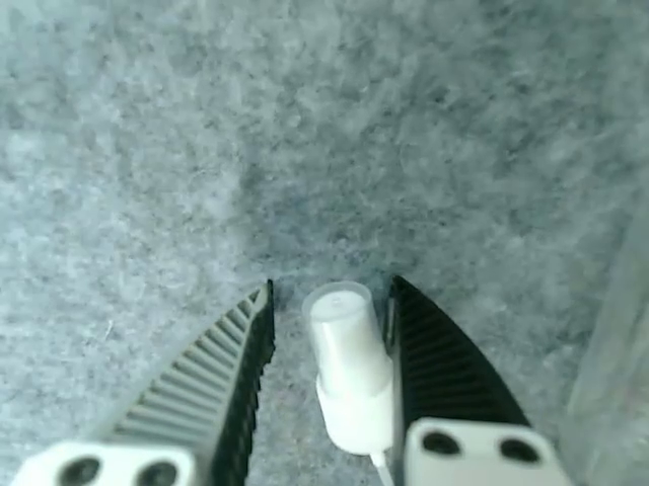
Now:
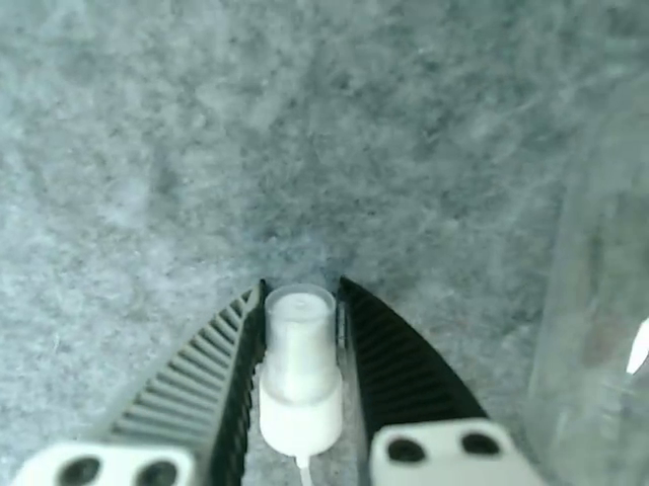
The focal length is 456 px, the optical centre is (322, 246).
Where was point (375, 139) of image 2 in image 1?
[458, 153]
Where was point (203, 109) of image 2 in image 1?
[300, 110]
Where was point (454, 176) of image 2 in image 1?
[527, 195]
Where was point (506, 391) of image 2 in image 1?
[539, 411]
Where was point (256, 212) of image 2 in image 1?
[331, 213]
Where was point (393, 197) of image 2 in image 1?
[466, 211]
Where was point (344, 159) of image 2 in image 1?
[425, 169]
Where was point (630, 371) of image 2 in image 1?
out of view
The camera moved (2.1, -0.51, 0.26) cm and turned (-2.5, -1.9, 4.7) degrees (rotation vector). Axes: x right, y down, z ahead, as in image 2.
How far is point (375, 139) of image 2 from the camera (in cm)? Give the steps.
Match in image 1: (458, 153)
Lens distortion: small
With the camera's turn undone = (458, 153) rotated by (2.5, 1.9, -4.7) degrees = (467, 119)
Shift in x = 467 - 375 = 92 px
Pixels from centre = 467 - 322 = 145 px
Depth = (focal length * move right - pixels from centre * move ahead) / shift = (456 * 2.1 - 145 * 0.26) / 92 = (957.6 - 37.7) / 92 = 919.9 / 92 = 10.0 cm
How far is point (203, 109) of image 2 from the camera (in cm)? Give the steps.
Match in image 1: (300, 110)
Lens distortion: small
With the camera's turn undone = (300, 110) rotated by (2.5, 1.9, -4.7) degrees = (303, 90)
Shift in x = 303 - 203 = 100 px
Pixels from centre = 303 - 322 = -19 px
Depth = (focal length * move right - pixels from centre * move ahead) / shift = (456 * 2.1 - (-19) * 0.26) / 100 = (957.6 - (-4.94)) / 100 = 962.54 / 100 = 9.6 cm
